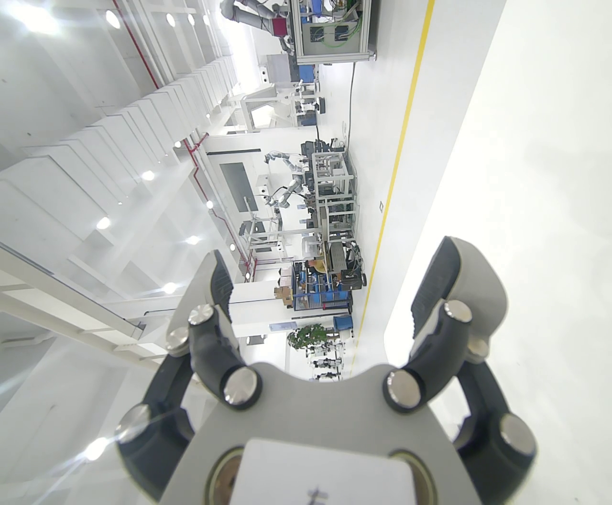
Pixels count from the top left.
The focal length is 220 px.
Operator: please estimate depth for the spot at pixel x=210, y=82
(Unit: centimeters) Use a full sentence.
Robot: From the viewpoint of this photo, the spot at pixel x=210, y=82 is 550.5 cm away.
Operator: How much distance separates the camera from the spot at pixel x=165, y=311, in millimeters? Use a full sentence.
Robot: The distance between the lens and the spot at pixel x=165, y=311 is 5401 mm.
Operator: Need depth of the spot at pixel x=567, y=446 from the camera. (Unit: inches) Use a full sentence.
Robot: The camera sees the spot at pixel x=567, y=446 at a depth of 7.7 in.
